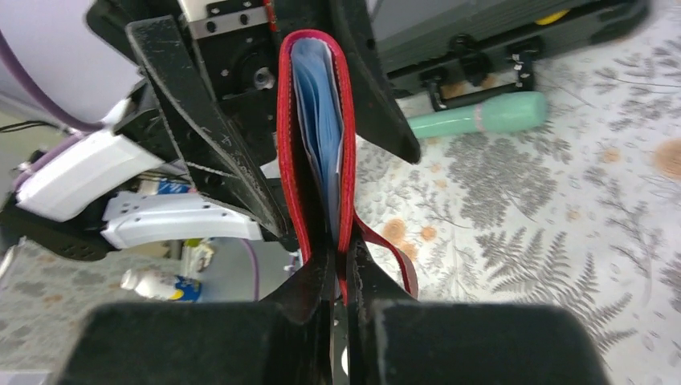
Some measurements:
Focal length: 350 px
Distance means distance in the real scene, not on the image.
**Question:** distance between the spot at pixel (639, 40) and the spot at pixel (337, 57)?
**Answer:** 0.399 meters

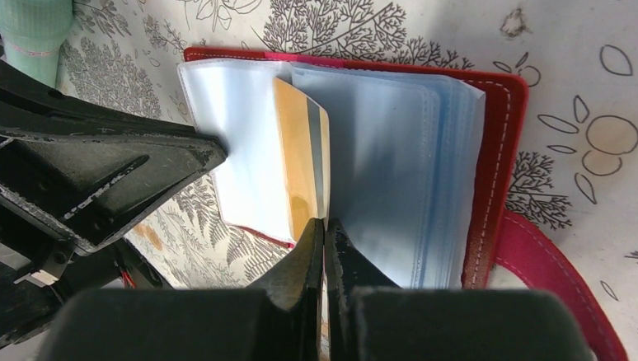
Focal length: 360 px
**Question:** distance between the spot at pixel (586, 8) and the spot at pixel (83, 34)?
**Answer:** 0.305 meters

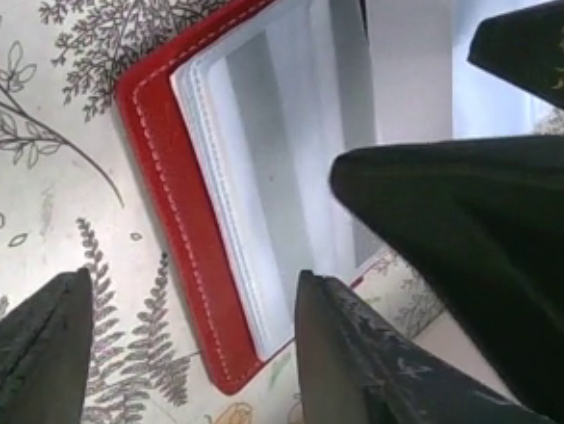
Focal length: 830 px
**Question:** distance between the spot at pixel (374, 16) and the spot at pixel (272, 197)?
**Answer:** 0.053 meters

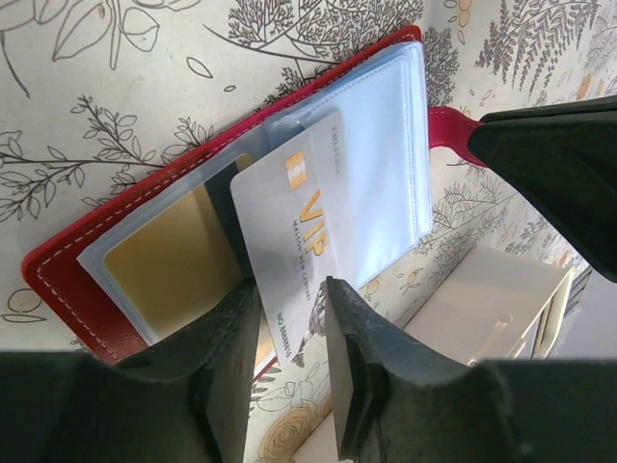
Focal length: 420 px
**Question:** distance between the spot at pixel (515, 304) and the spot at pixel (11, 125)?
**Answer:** 0.259 meters

